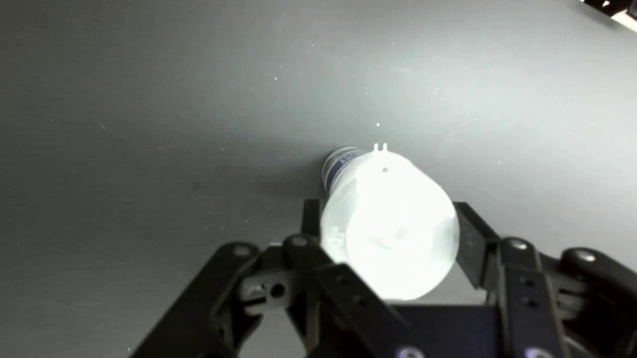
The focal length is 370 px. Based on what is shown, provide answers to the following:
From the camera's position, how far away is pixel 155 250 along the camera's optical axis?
41.6 cm

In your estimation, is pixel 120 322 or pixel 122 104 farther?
pixel 120 322

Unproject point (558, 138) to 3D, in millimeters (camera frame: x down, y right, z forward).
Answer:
(-47, 269, 414)

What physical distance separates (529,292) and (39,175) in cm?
47.4

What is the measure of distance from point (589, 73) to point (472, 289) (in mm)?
277

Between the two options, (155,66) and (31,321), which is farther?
(31,321)

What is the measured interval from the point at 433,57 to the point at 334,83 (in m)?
0.110

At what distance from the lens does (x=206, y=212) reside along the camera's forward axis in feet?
1.351

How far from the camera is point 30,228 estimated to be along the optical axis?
407mm

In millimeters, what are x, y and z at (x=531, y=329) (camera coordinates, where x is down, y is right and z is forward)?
(32, 45, 77)

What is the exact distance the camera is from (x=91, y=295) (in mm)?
421

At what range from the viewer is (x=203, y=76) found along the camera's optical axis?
1.281 feet

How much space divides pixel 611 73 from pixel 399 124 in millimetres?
241

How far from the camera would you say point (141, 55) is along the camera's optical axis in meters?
0.385

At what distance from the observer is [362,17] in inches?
15.28

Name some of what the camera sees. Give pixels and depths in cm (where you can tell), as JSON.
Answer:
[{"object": "cover", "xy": [393, 223], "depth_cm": 15.5}, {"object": "bottle", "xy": [341, 164]}]

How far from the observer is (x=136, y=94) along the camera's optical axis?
1.281ft

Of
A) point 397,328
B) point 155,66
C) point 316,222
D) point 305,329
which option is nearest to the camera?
point 397,328
